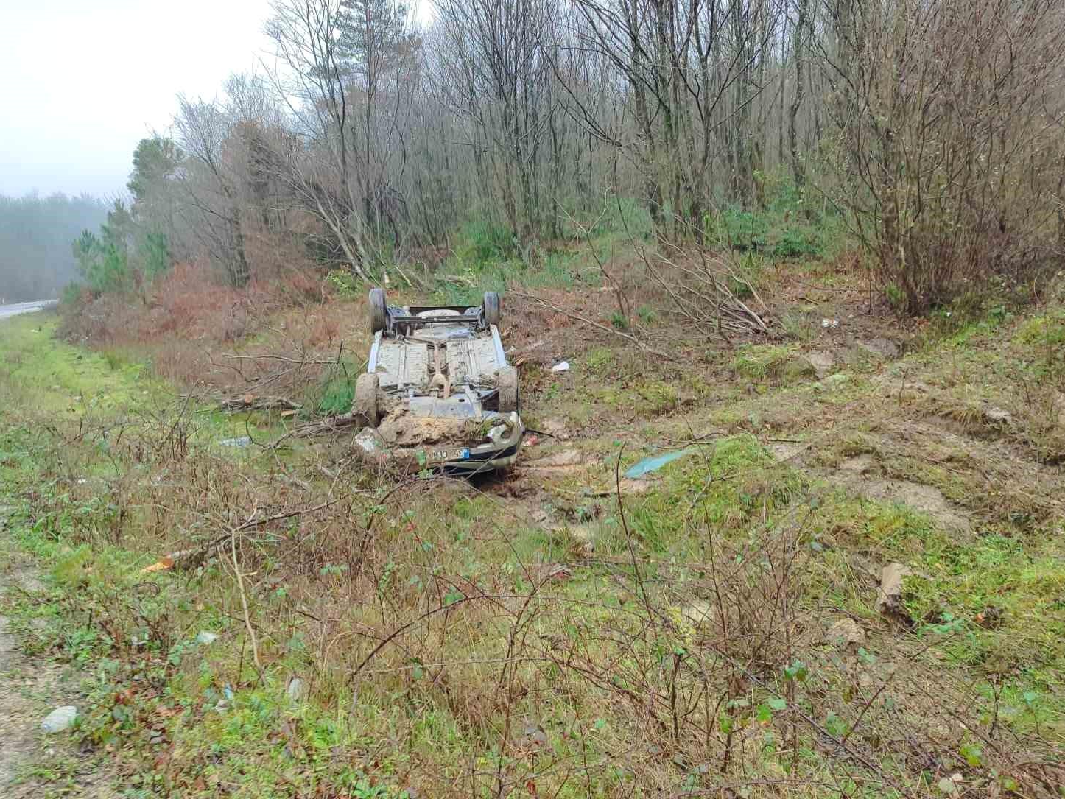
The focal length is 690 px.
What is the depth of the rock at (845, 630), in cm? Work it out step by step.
Edge pixels: (825, 634), (865, 634)
Actual span ≈ 22.2 cm
Span in the image = 865 - 825 = 40 px
Depth = focal length · actual span / span in the image = 690 · 22.2 / 40 = 382.9 cm
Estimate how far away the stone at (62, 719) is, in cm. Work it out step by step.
Edge pixels: (41, 726), (78, 714)
Actual span ≈ 17.5 cm
Span in the image = √((78 - 41)² + (726 - 714)²) = 39 px
Depth = focal length · actual span / span in the image = 690 · 17.5 / 39 = 309.6 cm
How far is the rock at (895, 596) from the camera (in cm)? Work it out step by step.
Edge pixels: (894, 562), (896, 621)
Actual span ≈ 35.2 cm
Span in the image = √((896 - 894)² + (621 - 562)²) = 59 px
Depth = focal length · actual span / span in the image = 690 · 35.2 / 59 = 411.7 cm
